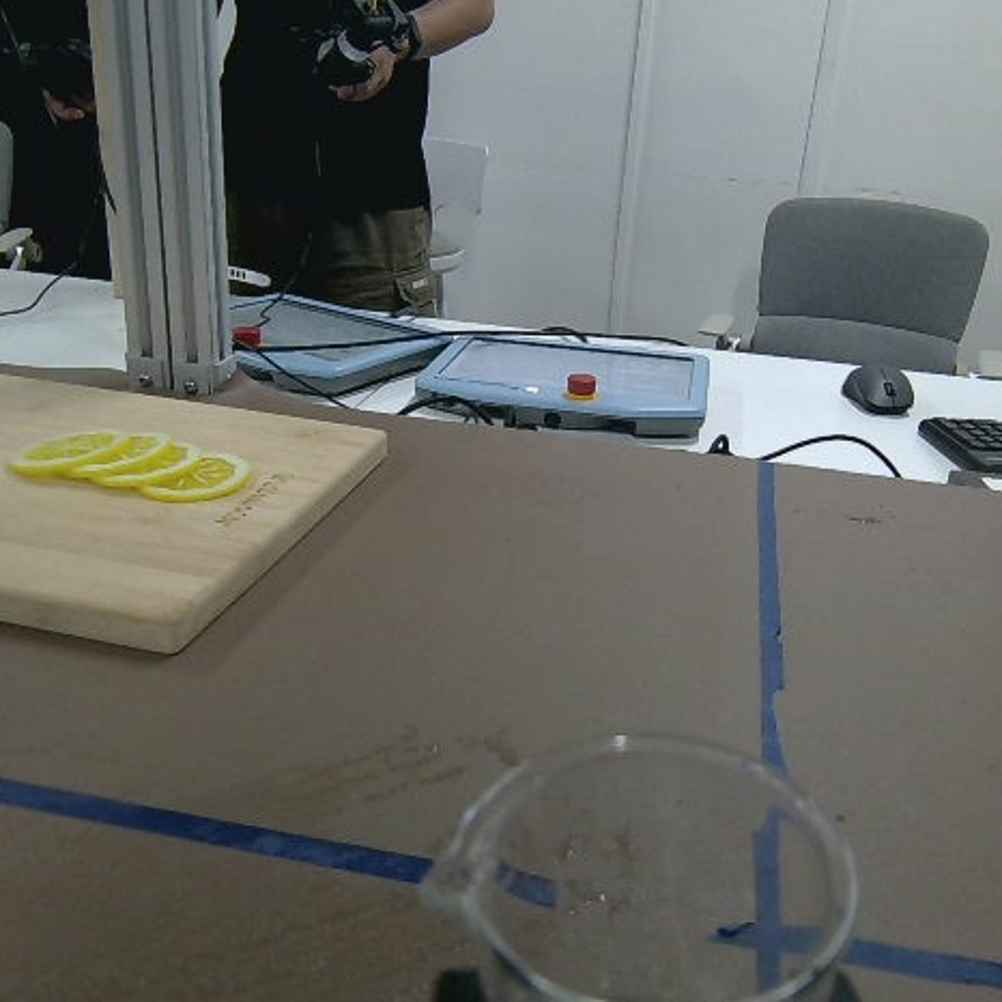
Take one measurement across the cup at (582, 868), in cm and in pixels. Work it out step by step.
Physical size ≈ 13.1 cm
Edges: (431, 868), (854, 868)
Apparent size = 854 − 431 = 423 px
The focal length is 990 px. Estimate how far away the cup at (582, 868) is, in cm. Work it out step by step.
Depth = focal length × physical size / apparent size = 990 × 13.1 / 423 = 30.7 cm
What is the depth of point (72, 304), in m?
1.295
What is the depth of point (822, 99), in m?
2.299
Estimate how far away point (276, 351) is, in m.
1.048
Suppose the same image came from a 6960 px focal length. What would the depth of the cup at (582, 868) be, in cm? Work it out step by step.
Depth = focal length × physical size / apparent size = 6960 × 13.1 / 423 = 215.5 cm
